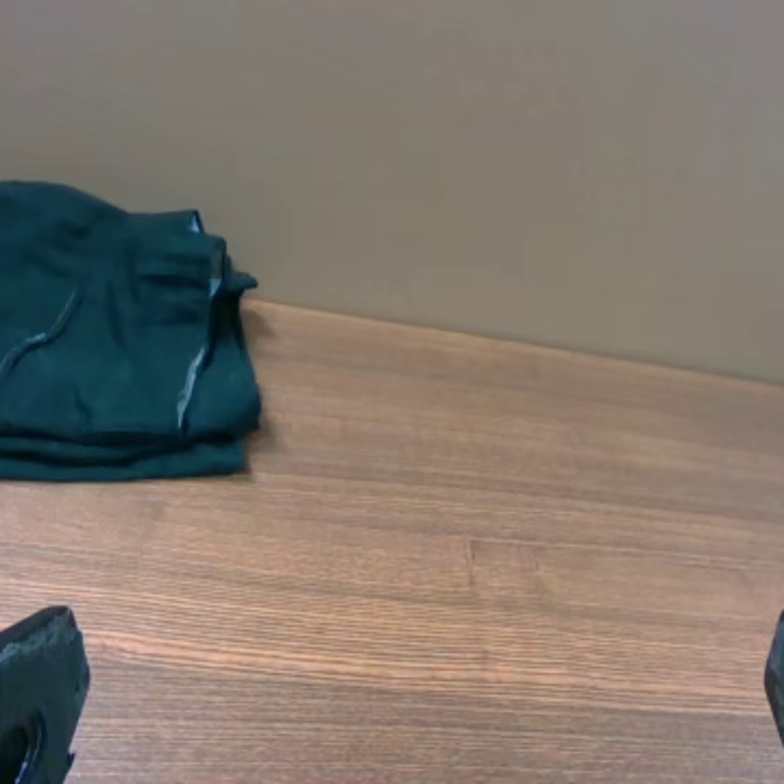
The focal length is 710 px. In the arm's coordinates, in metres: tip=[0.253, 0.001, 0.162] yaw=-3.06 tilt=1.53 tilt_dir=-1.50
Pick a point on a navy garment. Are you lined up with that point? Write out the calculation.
Navy garment: at (3, 340)
Spot straight below the gripper: below the picture
Error right in the picture: about -0.229 m
Error up in the picture: about 0.313 m
Picture right, in the arm's axes = (cos(yaw), sin(yaw)) = (cos(-3.06), sin(-3.06)) = (-0.997, -0.082)
Picture up, in the arm's axes = (-sin(yaw), cos(yaw)) = (0.082, -0.997)
Move = error right * picture right + error up * picture up = -0.229 * (-0.997, -0.082) + 0.313 * (0.082, -0.997) = (0.254, -0.293) m
Goal = tip + move = (0.253, 0.001) + (0.254, -0.293) = (0.507, -0.292) m
Distance to move = sqrt(0.254^2 + (-0.293)^2) = 0.388 m
Lined up (within 0.02 m)? 0.388 >= 0.02, so no
